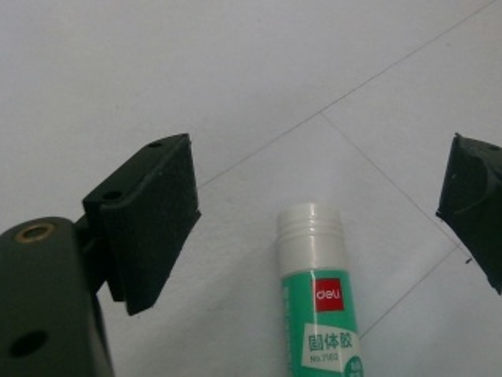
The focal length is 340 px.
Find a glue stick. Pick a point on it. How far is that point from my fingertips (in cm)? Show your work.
Where the fingertips would meet: at (311, 173), depth ≈ 10.8 cm
Glue stick: at (317, 289), depth ≈ 11.1 cm
Forward = object depth - fingertip depth = 11.1 - 10.8 = 0.3 cm
Right of the fingertips ≈ 0.2 cm
Down from the fingertips ≈ 3.8 cm
Total distance = √(forward² + right² + down²) = √(0.3² + 0.2² + 3.8²) = 3.8 cm
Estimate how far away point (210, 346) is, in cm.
12.5
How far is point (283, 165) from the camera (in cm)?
16.1
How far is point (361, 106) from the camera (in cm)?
17.9
